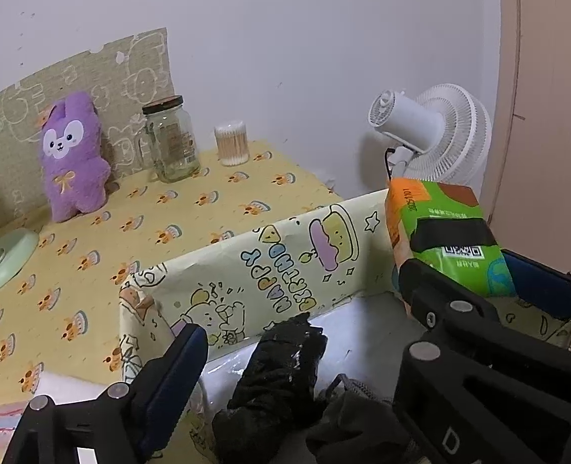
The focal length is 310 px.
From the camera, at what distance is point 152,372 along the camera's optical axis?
0.079m

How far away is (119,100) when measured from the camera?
0.493 metres

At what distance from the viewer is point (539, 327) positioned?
11.3 centimetres

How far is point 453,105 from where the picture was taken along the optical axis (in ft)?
1.876

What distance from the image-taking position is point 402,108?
0.556 meters

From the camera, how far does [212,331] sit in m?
0.183

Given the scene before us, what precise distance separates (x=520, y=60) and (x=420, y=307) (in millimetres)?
1102

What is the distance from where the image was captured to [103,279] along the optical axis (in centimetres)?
30.9

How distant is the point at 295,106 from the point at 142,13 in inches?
15.46

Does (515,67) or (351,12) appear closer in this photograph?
(351,12)

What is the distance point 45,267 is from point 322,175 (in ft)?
2.121

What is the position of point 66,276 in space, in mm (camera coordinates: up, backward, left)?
(-53, -320, 281)

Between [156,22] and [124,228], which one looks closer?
[124,228]

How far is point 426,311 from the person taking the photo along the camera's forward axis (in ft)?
0.285

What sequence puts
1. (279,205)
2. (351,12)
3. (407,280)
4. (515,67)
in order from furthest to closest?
(515,67) → (351,12) → (279,205) → (407,280)

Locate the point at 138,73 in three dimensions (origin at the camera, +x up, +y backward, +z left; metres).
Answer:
(0.301, -0.485, 0.284)

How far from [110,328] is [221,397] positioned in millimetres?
145

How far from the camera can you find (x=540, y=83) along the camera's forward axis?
0.643 m

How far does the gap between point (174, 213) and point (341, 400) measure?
1.149 feet

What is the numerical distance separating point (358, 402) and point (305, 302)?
9.0 cm

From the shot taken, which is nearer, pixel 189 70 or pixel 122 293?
pixel 122 293

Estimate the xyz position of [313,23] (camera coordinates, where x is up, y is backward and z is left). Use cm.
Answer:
(45.8, -56.5, -5.1)

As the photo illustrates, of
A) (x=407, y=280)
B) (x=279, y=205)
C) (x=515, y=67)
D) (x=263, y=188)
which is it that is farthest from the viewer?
(x=515, y=67)
